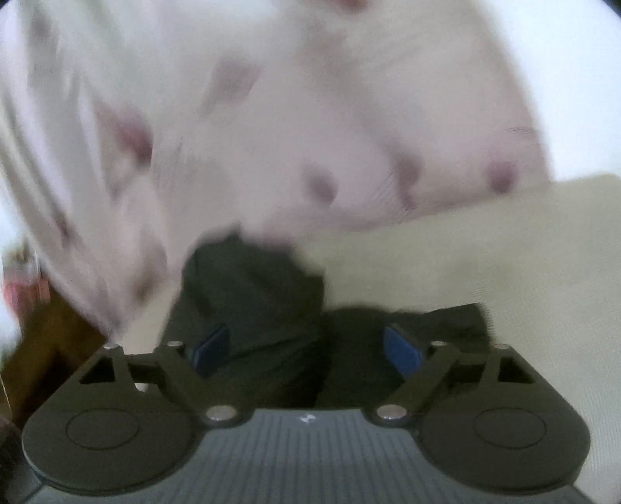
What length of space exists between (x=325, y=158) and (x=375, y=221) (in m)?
0.148

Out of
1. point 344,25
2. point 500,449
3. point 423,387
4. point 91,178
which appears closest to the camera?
point 500,449

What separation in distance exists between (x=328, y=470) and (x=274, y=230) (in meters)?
0.575

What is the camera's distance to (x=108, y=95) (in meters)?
0.405

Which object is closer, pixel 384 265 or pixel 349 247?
pixel 384 265

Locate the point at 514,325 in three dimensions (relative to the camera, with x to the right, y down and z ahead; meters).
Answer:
(0.210, 0.065, 0.233)

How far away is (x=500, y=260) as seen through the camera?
0.995 ft

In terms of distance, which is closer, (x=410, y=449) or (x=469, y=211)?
(x=410, y=449)

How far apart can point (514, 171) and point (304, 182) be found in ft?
1.248

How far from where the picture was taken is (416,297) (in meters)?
0.335

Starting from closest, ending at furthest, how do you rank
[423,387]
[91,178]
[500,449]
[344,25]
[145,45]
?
[500,449] → [423,387] → [344,25] → [145,45] → [91,178]

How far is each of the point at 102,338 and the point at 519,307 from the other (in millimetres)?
1489

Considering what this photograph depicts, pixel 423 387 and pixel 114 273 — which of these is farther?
pixel 114 273

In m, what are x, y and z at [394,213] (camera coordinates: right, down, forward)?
(0.158, -0.087, 0.507)

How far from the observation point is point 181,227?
2.277 ft

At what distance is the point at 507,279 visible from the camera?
0.278 m

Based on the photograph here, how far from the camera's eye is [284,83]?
0.403 metres

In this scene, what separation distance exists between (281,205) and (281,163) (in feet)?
0.298

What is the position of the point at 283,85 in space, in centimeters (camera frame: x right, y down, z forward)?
(-4.0, -28.6, 40.6)

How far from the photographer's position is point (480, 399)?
5.5cm

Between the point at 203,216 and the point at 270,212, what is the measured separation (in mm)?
154

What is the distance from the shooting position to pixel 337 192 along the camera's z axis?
0.515 m

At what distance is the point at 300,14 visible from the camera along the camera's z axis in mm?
321
